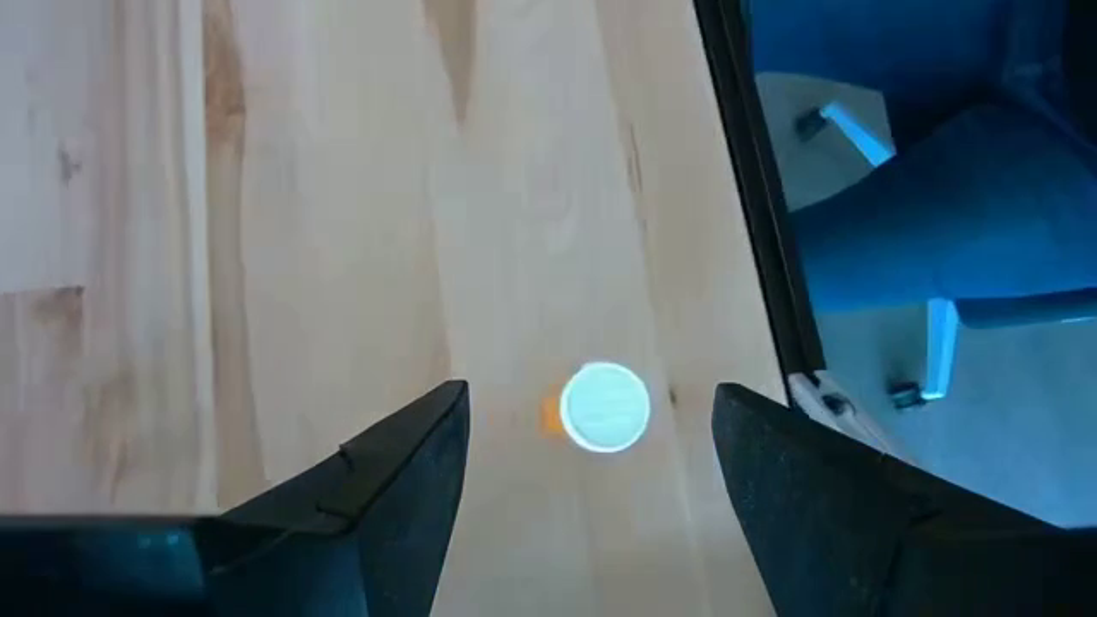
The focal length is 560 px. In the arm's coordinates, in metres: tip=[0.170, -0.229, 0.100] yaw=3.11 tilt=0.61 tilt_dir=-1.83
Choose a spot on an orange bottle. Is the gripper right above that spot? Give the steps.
Orange bottle: pixel (605, 408)
Going straight down, the gripper lands at: (531, 432)
Gap right in the image ≈ 0.014 m
Gap up in the image ≈ 0.004 m
Image right, in the arm's axes = (cos(yaw), sin(yaw)) = (cos(3.11), sin(3.11)) = (-1.000, 0.032)
Image up, in the arm's axes = (-sin(yaw), cos(yaw)) = (-0.032, -1.000)
Move = gap right × image right + gap up × image up = 0.014 × (-1.000, 0.032) + 0.004 × (-0.032, -1.000) = (-0.014, -0.004) m
Goal = tip + move = (0.170, -0.229) + (-0.014, -0.004) = (0.156, -0.233) m
Length of the move = √((-0.014)² + (-0.004)²) = 0.015 m
Lined up (within 0.02 m)? 0.015 < 0.02, so yes
